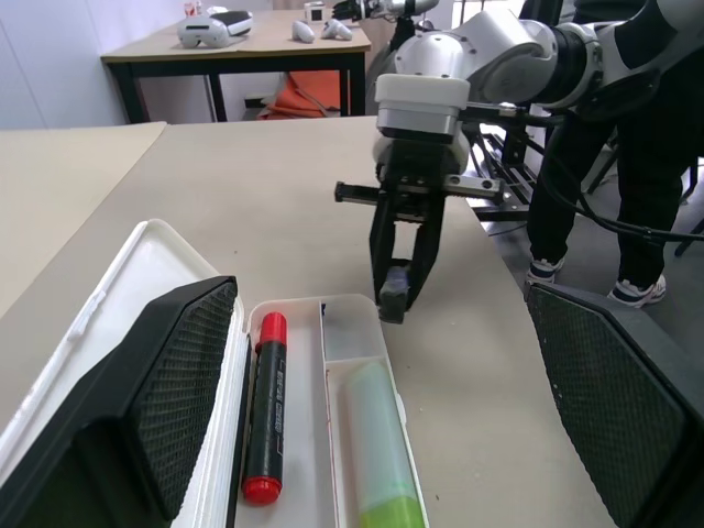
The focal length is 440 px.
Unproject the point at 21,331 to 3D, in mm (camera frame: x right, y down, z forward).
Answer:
(-237, 48, 309)

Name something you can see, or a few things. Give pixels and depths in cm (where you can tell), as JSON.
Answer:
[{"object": "worktop", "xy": [220, 187]}, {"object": "green marker", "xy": [380, 455], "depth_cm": 22.4}, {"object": "case", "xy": [132, 257], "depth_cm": 21.9}, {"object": "person", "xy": [631, 166]}]

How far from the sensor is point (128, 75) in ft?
3.387

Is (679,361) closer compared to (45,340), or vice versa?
(679,361)

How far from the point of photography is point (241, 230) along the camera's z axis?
1.353ft

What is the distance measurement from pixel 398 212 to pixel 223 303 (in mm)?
189

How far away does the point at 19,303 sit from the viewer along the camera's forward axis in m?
0.334

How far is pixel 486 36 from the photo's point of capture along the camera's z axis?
11.93 inches

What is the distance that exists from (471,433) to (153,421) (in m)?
0.211

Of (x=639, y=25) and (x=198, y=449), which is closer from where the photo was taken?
(x=198, y=449)

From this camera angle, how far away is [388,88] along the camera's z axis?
0.241 metres

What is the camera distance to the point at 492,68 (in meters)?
0.306

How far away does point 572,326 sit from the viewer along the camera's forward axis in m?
0.083

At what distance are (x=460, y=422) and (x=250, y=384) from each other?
0.125 metres

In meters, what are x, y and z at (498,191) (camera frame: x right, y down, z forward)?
(0.090, -0.045, 0.267)

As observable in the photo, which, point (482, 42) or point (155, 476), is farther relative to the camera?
point (482, 42)

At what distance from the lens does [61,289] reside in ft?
1.140

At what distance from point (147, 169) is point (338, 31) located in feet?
2.377
